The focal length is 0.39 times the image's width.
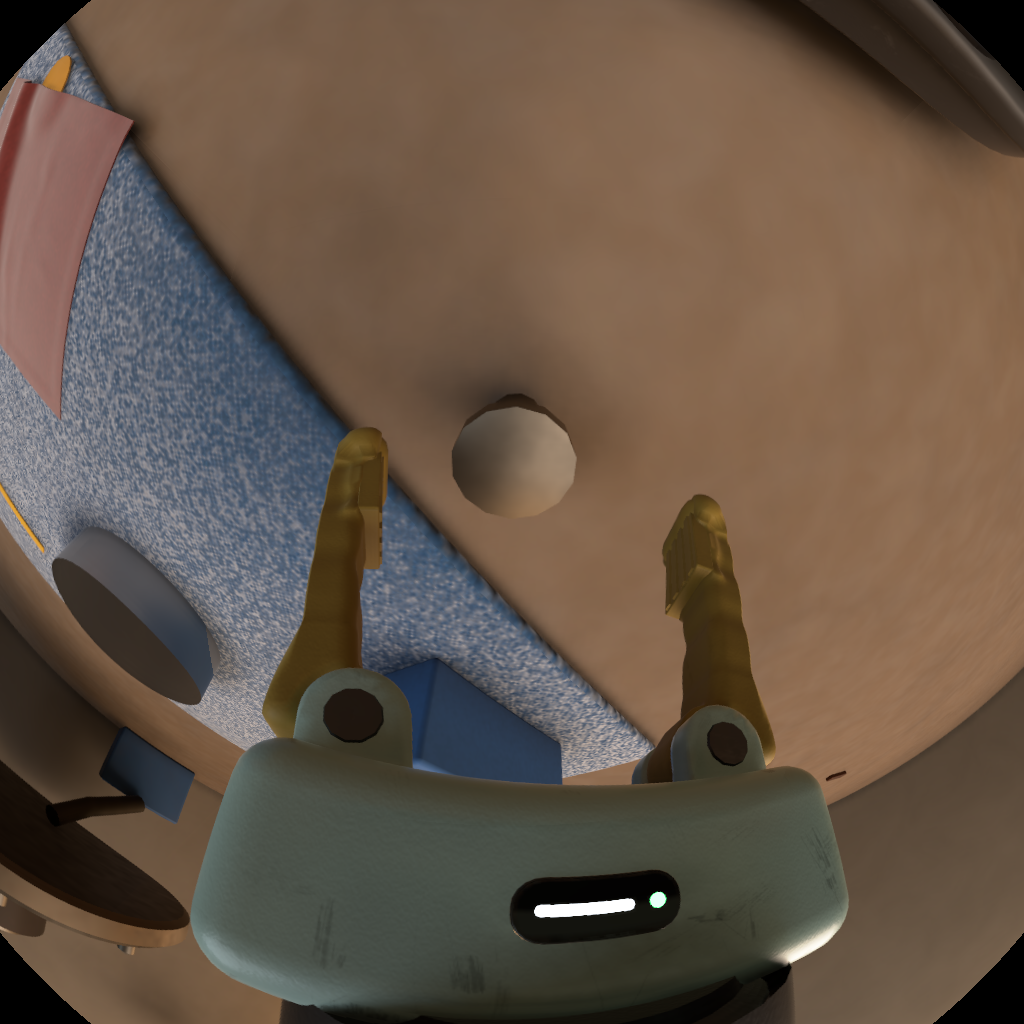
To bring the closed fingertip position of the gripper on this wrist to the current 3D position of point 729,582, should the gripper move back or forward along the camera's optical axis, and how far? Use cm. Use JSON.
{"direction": "back", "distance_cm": 3.5}

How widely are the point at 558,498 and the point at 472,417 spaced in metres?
0.042

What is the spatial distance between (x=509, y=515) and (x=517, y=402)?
0.140ft

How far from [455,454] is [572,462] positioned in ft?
0.132

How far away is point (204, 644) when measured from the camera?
0.858 ft

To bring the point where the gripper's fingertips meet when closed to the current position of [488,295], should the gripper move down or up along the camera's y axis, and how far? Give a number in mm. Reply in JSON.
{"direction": "up", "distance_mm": 83}

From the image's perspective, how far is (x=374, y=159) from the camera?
0.111m

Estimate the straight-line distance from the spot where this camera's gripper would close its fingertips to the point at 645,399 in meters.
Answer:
0.077

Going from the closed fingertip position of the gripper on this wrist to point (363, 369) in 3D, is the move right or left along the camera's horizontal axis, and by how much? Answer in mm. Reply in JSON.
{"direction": "left", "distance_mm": 76}

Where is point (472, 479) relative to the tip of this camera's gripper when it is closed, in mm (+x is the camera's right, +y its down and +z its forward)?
(-22, -5, 4)

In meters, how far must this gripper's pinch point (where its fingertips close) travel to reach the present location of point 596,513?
0.079

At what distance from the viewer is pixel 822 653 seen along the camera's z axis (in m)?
0.289

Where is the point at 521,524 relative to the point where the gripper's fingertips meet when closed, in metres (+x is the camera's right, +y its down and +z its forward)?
(-0.003, 0.013, 0.075)

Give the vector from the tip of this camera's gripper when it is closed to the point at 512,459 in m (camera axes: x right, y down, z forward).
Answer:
(-0.008, -0.012, -0.003)

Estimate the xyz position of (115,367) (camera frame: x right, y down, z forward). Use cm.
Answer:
(-23.3, -8.5, 14.0)

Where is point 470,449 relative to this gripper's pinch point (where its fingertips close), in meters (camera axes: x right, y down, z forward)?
(-0.022, -0.015, -0.002)

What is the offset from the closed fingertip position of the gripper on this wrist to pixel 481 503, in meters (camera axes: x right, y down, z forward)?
(-0.020, 0.003, 0.011)

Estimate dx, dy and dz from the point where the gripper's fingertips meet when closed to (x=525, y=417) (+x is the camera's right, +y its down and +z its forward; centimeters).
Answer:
(-0.4, -2.5, -0.8)

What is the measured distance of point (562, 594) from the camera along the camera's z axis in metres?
0.240

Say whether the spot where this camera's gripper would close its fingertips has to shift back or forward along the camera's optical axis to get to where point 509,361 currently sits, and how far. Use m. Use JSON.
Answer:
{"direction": "forward", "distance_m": 0.028}
